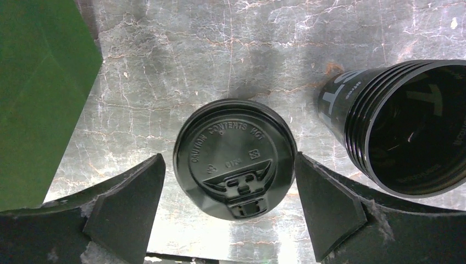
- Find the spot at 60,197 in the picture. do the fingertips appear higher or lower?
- Higher.
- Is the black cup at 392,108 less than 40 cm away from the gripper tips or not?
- yep
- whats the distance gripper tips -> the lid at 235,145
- About 0.011 m.
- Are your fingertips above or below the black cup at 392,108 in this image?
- Below.
